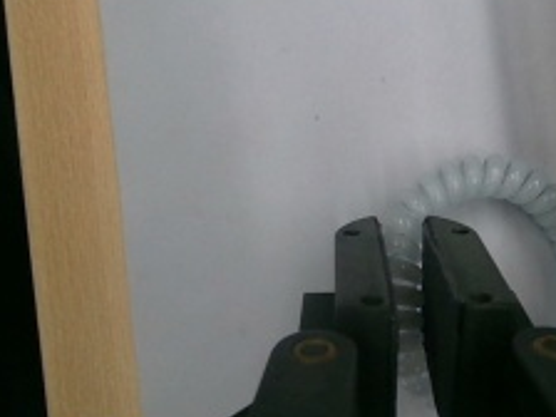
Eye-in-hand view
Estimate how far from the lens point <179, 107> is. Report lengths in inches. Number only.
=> 5.3
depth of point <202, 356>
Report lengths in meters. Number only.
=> 0.132
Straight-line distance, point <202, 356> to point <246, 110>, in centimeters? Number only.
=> 6.0
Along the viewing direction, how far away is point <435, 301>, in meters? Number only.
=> 0.084
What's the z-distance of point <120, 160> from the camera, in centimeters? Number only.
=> 13.8
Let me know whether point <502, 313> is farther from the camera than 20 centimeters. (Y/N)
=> N
